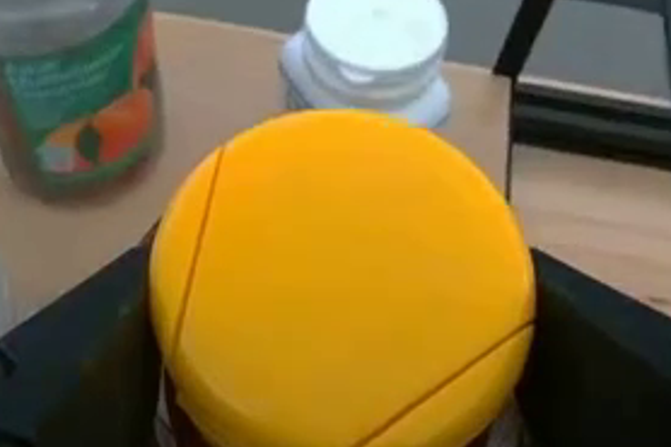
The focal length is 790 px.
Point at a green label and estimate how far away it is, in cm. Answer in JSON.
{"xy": [83, 90], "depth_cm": 22.6}
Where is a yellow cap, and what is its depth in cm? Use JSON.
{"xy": [346, 291], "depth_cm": 9.2}
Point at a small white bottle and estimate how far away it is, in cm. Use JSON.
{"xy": [360, 61], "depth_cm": 20.8}
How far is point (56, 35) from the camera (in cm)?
20.9
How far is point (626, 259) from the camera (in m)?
0.319
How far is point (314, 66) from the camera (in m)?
0.219
